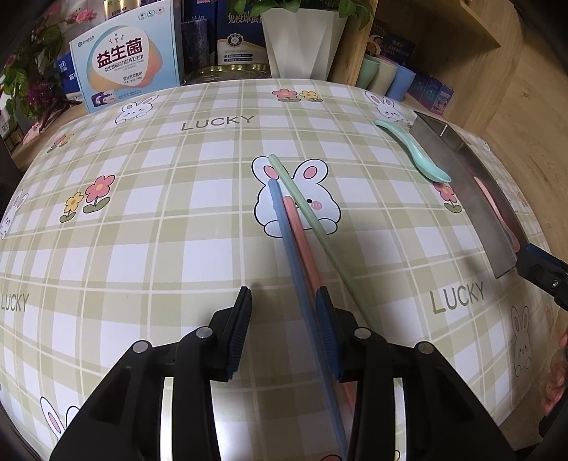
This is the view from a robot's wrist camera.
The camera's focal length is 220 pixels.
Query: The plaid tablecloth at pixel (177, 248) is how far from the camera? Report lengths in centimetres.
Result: 14.5 centimetres
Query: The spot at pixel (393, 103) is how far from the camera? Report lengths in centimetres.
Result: 34.9 centimetres
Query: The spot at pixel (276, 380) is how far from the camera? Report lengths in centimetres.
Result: 10.7 centimetres
